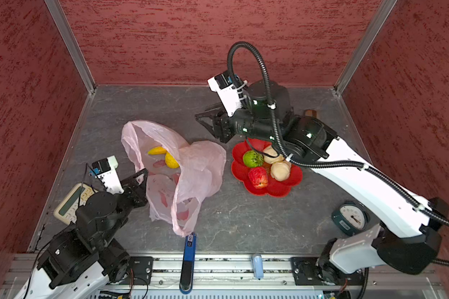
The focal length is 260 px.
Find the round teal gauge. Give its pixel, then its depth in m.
(348, 220), 0.802 m
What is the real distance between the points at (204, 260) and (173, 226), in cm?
26.7
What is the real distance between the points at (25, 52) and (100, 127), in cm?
39.0
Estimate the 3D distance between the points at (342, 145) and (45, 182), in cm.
96.1
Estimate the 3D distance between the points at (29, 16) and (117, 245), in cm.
75.4
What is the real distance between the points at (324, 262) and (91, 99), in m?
1.10
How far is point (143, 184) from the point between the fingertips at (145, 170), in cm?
4.7
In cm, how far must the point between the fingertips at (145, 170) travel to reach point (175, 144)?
11.0
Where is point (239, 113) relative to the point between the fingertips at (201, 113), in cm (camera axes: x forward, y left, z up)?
-8.7, -8.2, 0.0
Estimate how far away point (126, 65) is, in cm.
118.9
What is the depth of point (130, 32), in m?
1.04
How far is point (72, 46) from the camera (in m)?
1.07
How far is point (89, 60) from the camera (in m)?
1.17
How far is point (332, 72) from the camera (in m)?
1.22
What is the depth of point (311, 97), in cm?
120.8
